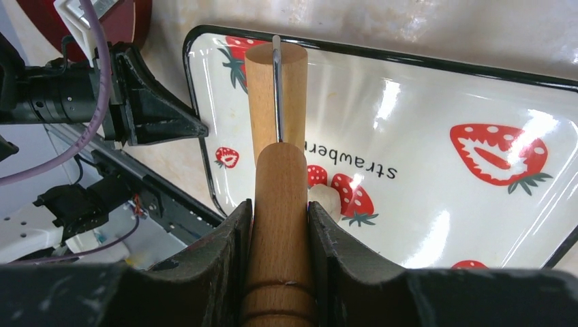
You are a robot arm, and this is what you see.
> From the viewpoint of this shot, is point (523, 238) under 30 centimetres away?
yes
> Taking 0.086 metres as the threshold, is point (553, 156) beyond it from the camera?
yes
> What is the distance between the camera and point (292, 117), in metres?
0.196 metres
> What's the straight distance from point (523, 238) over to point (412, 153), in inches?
4.2 inches
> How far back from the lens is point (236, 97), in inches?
12.3 inches
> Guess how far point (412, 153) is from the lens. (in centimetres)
24.2 centimetres
